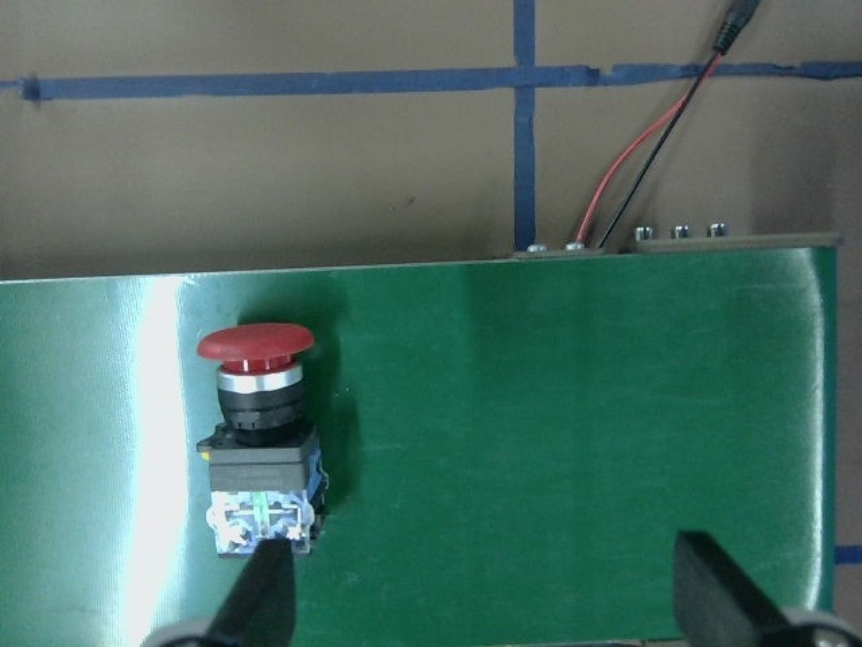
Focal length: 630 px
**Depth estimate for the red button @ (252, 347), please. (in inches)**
Around 8.7 inches.

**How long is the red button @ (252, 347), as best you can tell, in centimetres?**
Roughly 3.8 centimetres.

